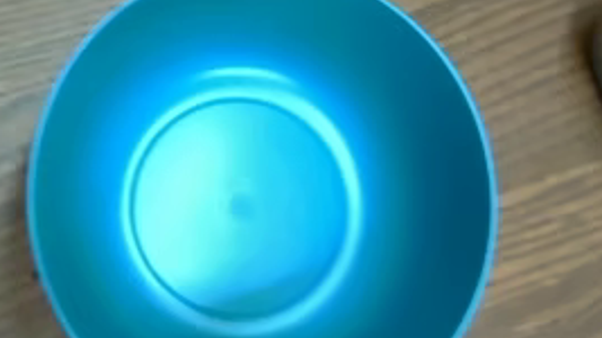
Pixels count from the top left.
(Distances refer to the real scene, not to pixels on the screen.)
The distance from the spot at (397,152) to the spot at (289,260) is 6.6 centimetres.
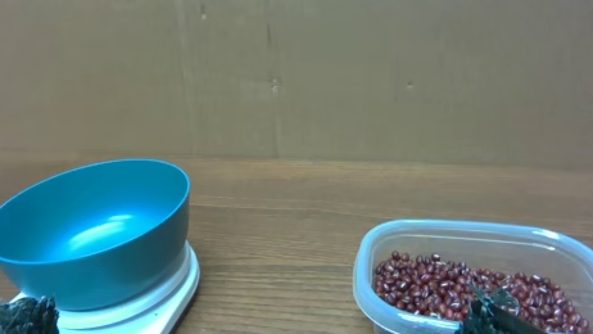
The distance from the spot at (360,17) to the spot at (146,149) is 41.6 centimetres.
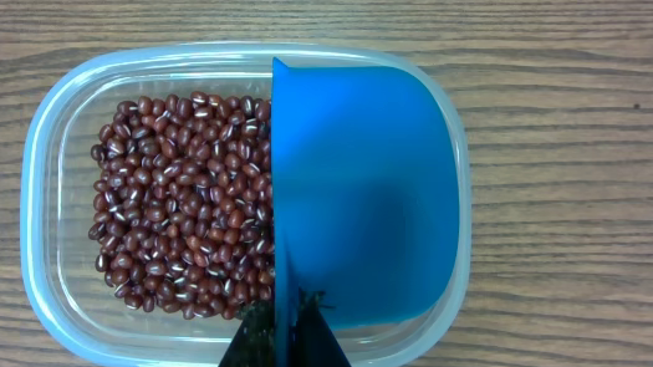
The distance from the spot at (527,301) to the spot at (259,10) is 21.1 centimetres.
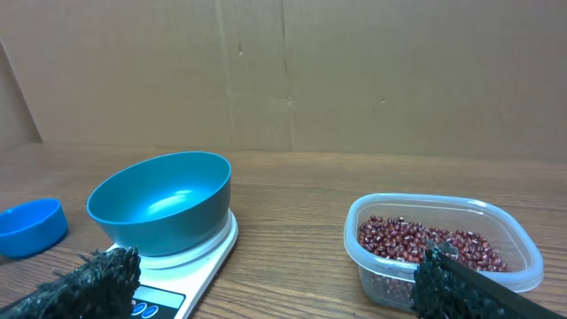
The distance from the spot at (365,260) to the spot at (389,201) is 9.9 centimetres.
